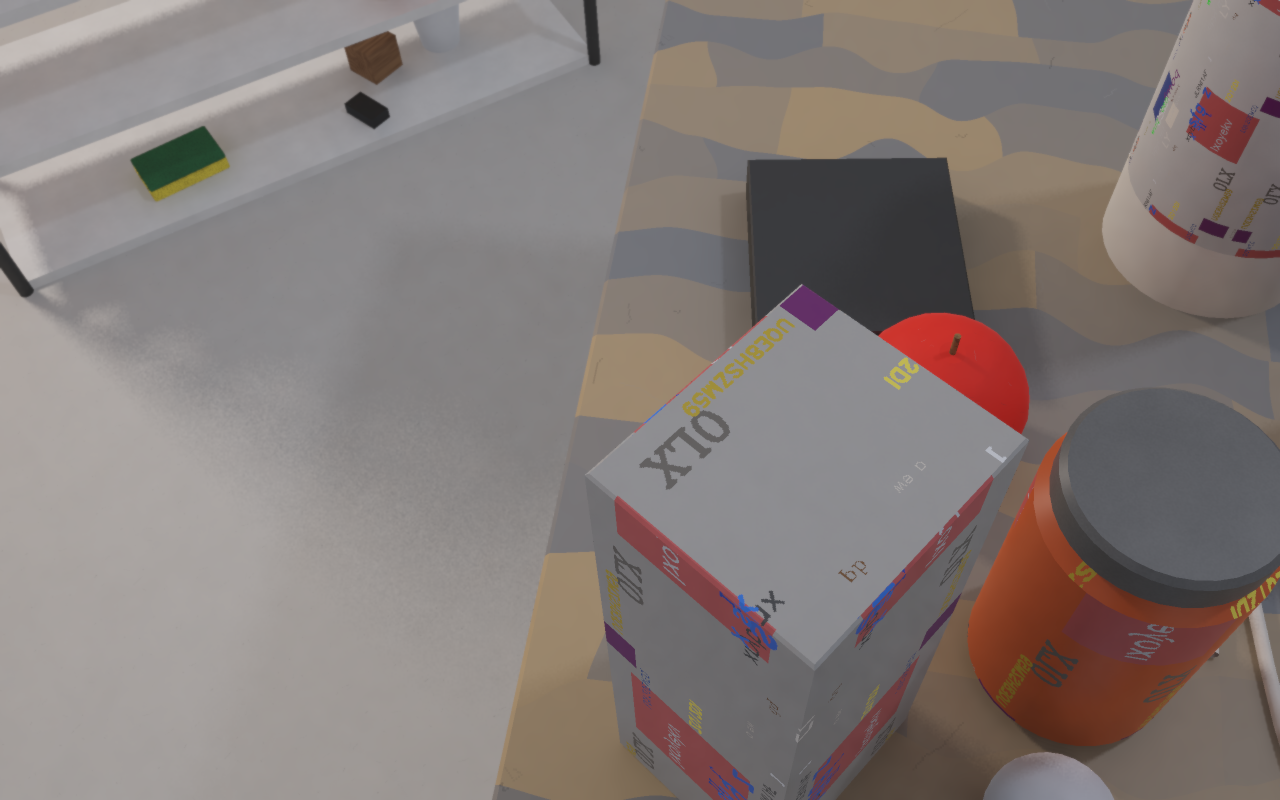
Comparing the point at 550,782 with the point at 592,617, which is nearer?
the point at 550,782

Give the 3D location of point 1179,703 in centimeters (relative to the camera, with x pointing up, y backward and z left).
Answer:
(-10.9, -43.8, -19.4)

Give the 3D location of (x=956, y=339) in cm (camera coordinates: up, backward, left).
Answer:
(2.2, -44.1, -11.4)

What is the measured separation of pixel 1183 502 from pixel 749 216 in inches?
10.30

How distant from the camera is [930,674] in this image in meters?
0.446

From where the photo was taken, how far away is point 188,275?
150.8cm

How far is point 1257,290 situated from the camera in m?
0.517

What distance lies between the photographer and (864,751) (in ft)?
1.315

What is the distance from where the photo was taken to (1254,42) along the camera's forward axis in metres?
0.430

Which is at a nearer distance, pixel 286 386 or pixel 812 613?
pixel 812 613

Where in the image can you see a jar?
(1127, 564)

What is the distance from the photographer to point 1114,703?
38.9cm

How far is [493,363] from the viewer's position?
141.9 centimetres

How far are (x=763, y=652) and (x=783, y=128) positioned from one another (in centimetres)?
39.1

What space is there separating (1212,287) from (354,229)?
3.941 ft

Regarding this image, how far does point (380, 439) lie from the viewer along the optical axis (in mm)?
1365

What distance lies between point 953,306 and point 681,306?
11.8 cm

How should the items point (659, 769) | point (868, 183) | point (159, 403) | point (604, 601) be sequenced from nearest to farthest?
1. point (604, 601)
2. point (659, 769)
3. point (868, 183)
4. point (159, 403)
